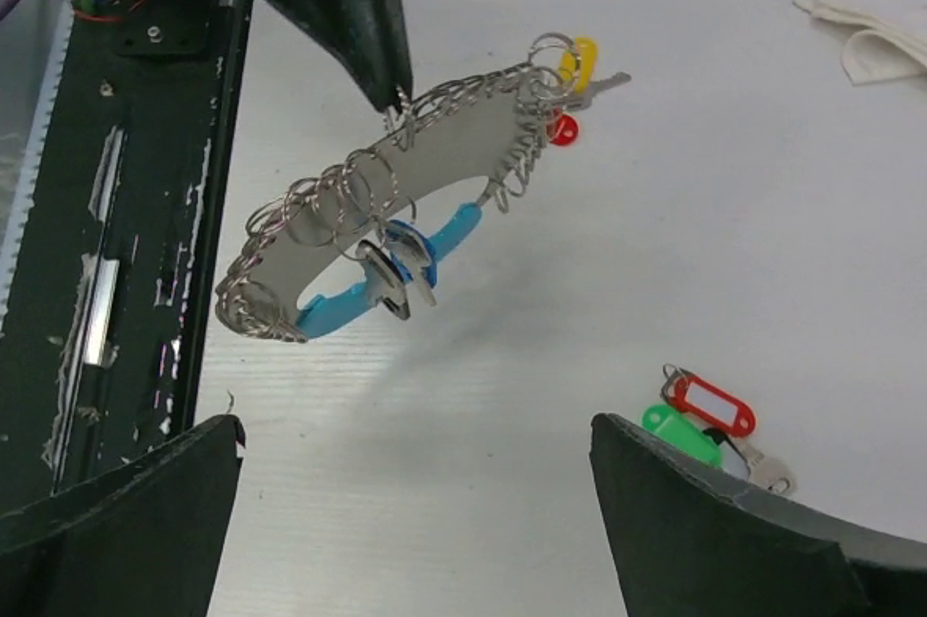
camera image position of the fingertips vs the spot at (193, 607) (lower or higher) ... higher
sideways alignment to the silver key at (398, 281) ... 0.008 m to the left
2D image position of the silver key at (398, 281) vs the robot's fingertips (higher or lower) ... higher
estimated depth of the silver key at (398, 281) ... 0.240 m
